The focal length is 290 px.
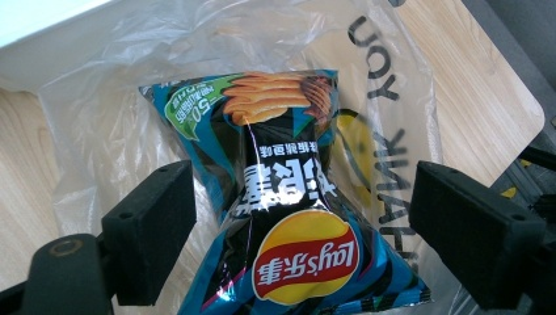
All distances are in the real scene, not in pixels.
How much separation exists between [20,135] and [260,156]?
0.662 feet

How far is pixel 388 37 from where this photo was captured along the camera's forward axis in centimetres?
21.6

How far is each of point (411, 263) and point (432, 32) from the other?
27.0 centimetres

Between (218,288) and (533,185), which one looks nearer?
(218,288)

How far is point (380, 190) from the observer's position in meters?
0.233

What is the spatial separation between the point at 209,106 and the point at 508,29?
1670 mm

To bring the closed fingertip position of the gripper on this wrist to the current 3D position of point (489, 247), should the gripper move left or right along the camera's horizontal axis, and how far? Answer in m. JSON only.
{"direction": "right", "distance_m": 0.042}

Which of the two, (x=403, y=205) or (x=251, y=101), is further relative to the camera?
(x=403, y=205)

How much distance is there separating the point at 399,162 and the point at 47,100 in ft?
0.787

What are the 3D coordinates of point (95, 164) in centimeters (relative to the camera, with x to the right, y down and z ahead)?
(-12.9, 0.5, 20.1)

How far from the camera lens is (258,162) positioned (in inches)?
5.83

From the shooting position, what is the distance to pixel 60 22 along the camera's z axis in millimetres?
166

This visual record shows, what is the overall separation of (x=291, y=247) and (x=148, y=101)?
0.542 ft

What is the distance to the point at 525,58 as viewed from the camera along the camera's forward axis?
1.288 m

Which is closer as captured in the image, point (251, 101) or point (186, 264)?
point (251, 101)

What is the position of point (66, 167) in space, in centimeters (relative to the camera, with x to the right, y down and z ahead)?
(-12.5, 0.5, 16.7)

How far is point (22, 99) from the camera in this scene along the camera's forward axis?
0.731ft

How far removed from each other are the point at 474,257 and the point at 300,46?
0.671ft

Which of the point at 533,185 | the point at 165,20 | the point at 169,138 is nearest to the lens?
the point at 165,20

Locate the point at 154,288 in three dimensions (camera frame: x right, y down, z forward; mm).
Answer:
(-32, 33, 73)

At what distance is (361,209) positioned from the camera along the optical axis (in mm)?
255

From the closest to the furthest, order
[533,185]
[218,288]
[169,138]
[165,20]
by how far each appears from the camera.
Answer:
[218,288] < [165,20] < [169,138] < [533,185]

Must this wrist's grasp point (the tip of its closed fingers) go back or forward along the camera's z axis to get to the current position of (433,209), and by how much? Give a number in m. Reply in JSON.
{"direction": "back", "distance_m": 0.025}

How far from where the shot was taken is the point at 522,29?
1316 mm

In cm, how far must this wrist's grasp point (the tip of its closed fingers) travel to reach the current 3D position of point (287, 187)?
3.4

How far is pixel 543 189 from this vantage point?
3.580ft

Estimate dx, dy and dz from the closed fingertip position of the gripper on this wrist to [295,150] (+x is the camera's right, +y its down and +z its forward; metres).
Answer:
(0.001, -0.012, 0.041)
